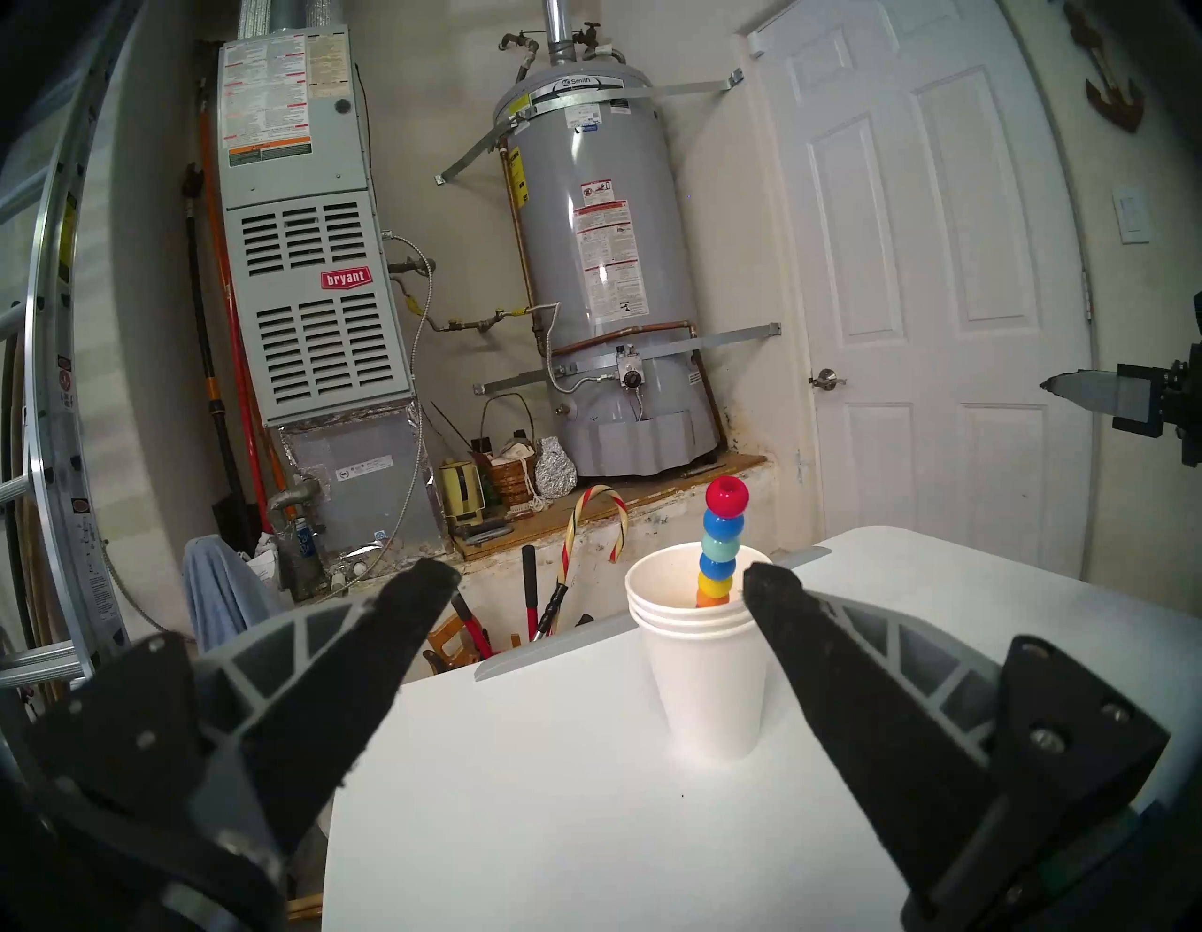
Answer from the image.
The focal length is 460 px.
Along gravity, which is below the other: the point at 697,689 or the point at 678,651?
the point at 697,689

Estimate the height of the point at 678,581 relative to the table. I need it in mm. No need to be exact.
about 105 millimeters

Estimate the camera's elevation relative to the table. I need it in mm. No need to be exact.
about 256 millimeters

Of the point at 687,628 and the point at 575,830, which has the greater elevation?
the point at 687,628

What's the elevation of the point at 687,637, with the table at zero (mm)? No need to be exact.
about 105 millimeters

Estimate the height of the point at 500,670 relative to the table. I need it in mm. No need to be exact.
about 0 millimeters

